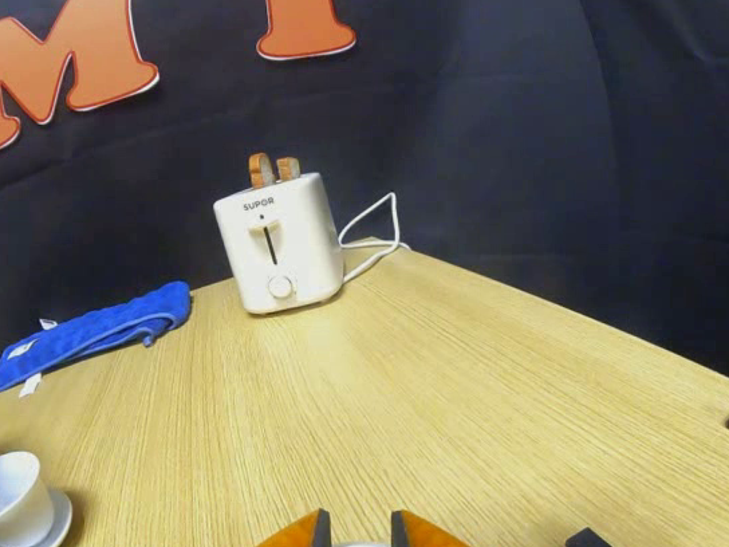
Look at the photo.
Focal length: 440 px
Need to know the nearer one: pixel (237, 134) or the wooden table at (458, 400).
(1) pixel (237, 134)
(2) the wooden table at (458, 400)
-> 2
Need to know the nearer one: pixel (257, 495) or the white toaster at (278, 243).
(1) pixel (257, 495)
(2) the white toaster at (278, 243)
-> 1
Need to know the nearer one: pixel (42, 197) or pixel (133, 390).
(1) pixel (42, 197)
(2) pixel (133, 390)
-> 2
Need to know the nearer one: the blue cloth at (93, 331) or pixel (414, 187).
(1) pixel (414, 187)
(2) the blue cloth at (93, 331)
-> 2
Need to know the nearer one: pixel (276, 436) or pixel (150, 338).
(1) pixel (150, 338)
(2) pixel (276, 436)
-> 2
